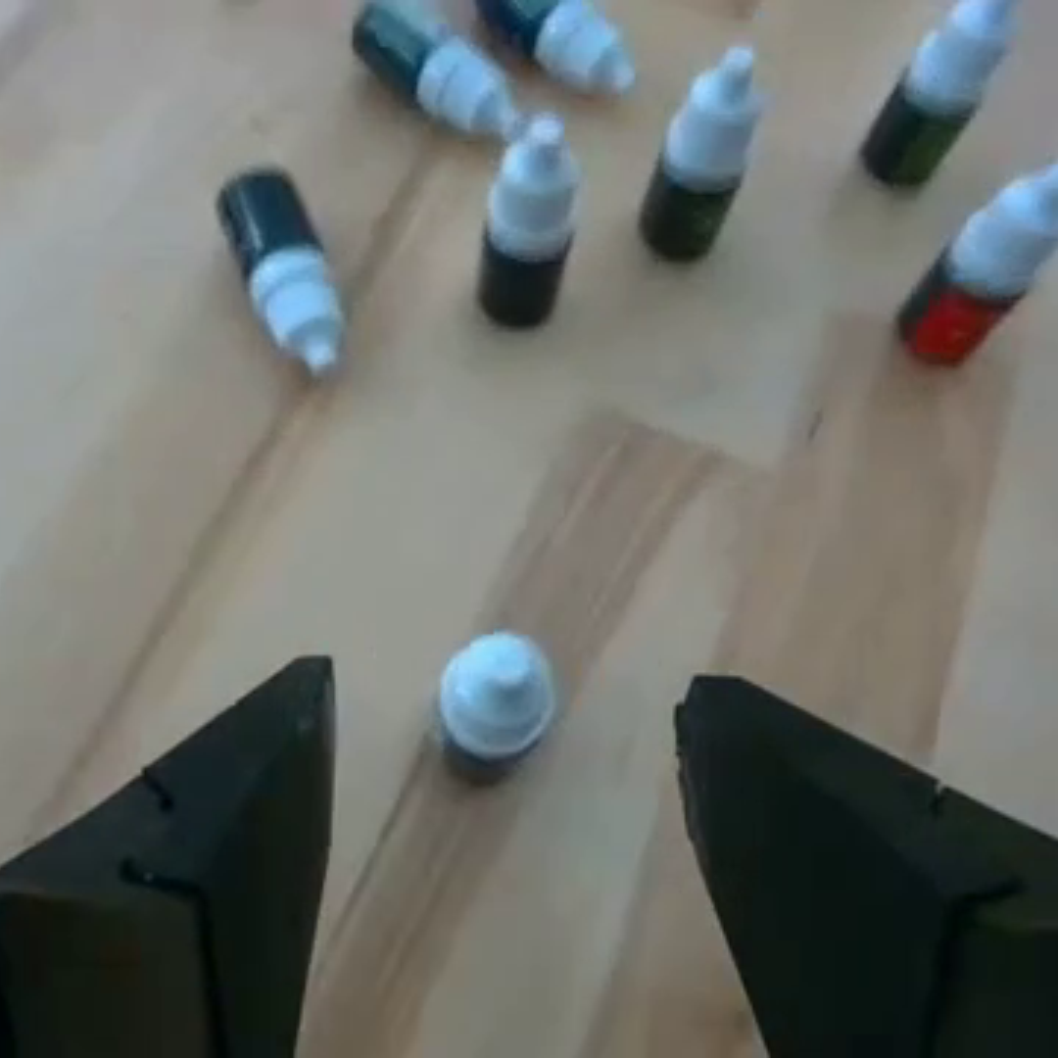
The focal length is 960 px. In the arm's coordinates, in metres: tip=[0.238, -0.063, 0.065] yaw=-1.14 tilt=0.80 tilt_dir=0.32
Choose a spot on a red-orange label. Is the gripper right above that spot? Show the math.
Red-orange label: at (962, 318)
Where the gripper would land: (473, 770)
Gap right in the picture ~ 0.104 m
Gap up in the picture ~ 0.095 m
Picture right, in the arm's axes = (cos(yaw), sin(yaw)) = (cos(-1.14), sin(-1.14)) = (0.418, -0.909)
Picture up, in the arm's axes = (-sin(yaw), cos(yaw)) = (0.909, 0.418)
Move = gap right * picture right + gap up * picture up = 0.104 * (0.418, -0.909) + 0.095 * (0.909, 0.418) = (0.130, -0.055) m
New position = tip + move = (0.238, -0.063) + (0.130, -0.055) = (0.368, -0.118) m
Length of the move = sqrt(0.130**2 + (-0.055)**2) = 0.141 m
Lined up (within 0.02 m)? 0.141 >= 0.02, so no
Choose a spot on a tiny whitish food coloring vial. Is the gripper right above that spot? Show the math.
Tiny whitish food coloring vial: at (277, 248)
Where the gripper would land: (473, 770)
Gap right in the picture ~ -0.038 m
Gap up in the picture ~ 0.107 m
Picture right, in the arm's axes = (cos(yaw), sin(yaw)) = (cos(-1.14), sin(-1.14)) = (0.418, -0.909)
Picture up, in the arm's axes = (-sin(yaw), cos(yaw)) = (0.909, 0.418)
Move = gap right * picture right + gap up * picture up = -0.038 * (0.418, -0.909) + 0.107 * (0.909, 0.418) = (0.081, 0.079) m
New position = tip + move = (0.238, -0.063) + (0.081, 0.079) = (0.319, 0.016) m
Length of the move = sqrt(0.081**2 + 0.079**2) = 0.113 m
Lined up (within 0.02 m)? 0.113 >= 0.02, so no
